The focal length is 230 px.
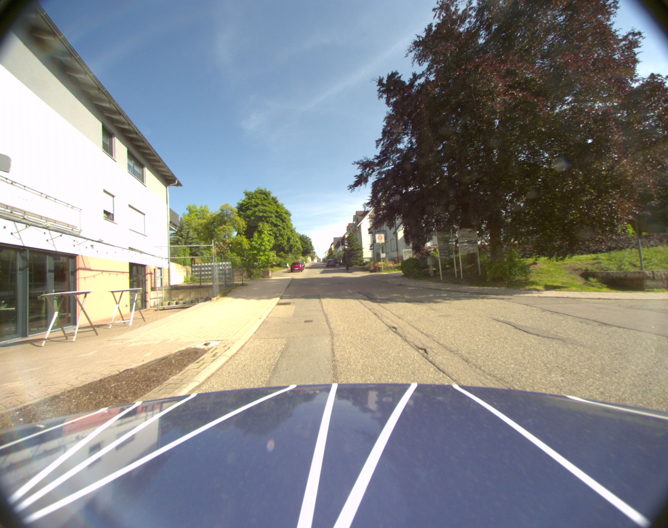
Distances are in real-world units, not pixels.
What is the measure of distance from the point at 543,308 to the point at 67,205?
15602 millimetres

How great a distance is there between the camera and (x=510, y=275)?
10.7 metres

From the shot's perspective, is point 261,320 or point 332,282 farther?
point 332,282

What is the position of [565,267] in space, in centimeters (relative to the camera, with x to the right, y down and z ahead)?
(1186, 6, 1212)

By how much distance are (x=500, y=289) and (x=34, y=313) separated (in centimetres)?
2224

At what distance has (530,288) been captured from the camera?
1021 centimetres

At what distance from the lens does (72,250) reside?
797 centimetres

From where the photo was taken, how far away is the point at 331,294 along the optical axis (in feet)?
37.3

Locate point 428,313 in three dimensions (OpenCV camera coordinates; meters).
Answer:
(2.78, 1.39, 6.97)

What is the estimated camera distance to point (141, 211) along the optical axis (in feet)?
41.9

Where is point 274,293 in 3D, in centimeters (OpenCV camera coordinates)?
(-317, 140, 1228)

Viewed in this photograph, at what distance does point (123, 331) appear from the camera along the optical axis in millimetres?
7067

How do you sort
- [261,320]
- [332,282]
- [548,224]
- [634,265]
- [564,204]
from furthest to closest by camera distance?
[332,282] > [634,265] > [548,224] > [564,204] > [261,320]

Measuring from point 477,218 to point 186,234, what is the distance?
2203 cm

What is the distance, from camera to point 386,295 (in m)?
10.5

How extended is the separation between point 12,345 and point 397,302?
11.0m

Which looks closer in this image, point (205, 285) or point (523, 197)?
point (523, 197)

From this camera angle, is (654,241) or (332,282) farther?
(654,241)

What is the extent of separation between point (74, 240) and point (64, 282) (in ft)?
6.27

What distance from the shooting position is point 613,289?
31.3 feet

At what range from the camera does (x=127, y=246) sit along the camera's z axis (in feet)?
37.1

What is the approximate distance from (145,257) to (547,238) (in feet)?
65.4

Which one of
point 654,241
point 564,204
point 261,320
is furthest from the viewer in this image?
point 654,241
